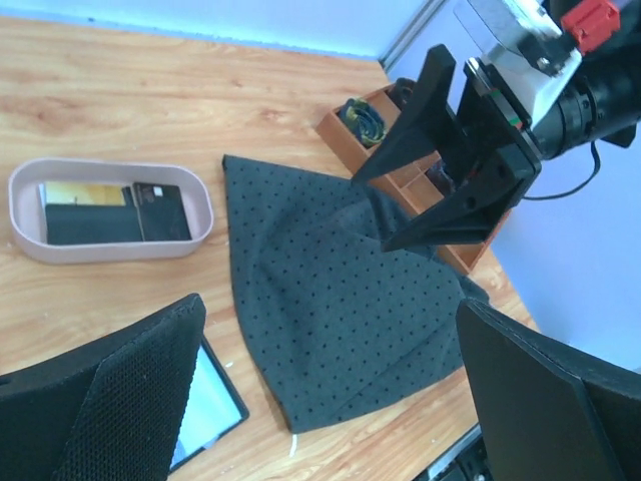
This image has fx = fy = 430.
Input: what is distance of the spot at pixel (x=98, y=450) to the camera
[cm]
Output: Approximately 8.3 cm.
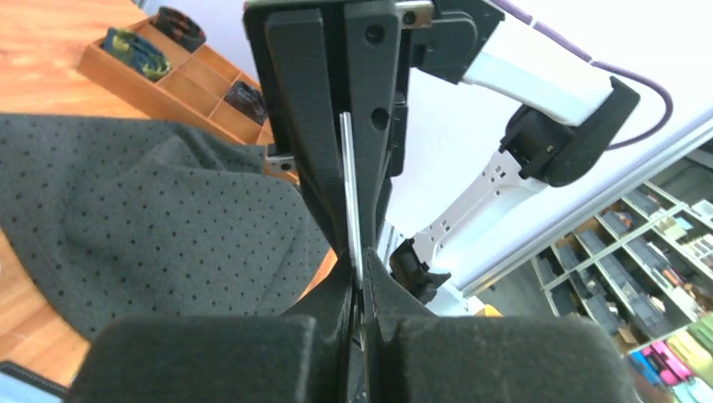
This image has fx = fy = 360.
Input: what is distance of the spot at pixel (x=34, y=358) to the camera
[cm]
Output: Approximately 27.6 cm.
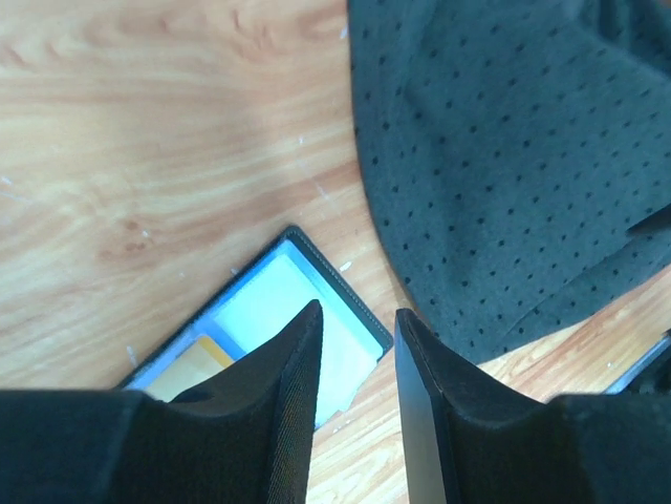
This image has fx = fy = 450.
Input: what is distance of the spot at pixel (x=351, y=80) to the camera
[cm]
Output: Approximately 29.4 cm.
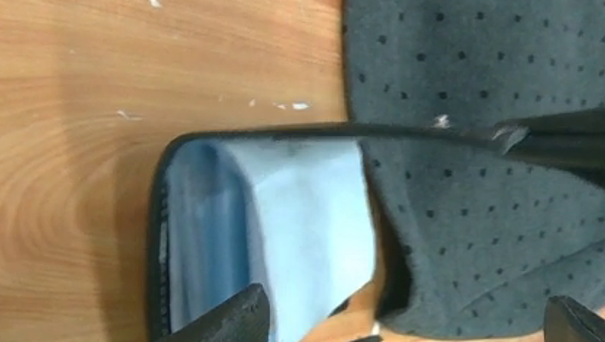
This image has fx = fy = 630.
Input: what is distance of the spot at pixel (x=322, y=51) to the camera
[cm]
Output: Approximately 27.7 cm.
